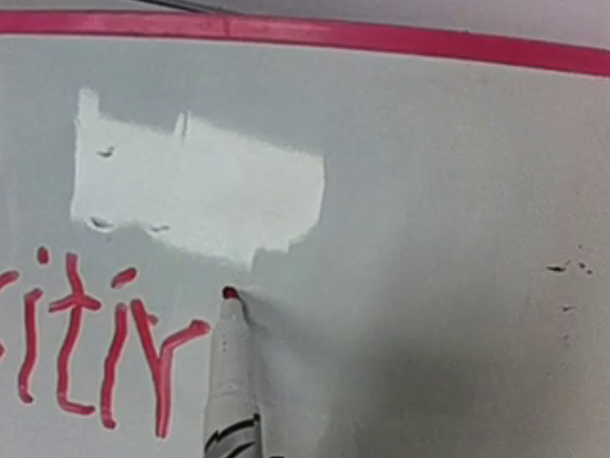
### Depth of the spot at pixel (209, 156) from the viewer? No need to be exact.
14 cm

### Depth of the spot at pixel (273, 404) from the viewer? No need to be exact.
14 cm

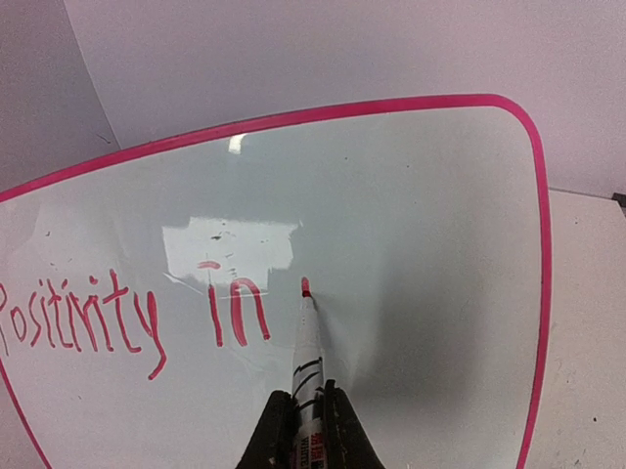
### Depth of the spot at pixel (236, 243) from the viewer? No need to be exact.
14 cm

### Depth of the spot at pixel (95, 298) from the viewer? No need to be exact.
15 cm

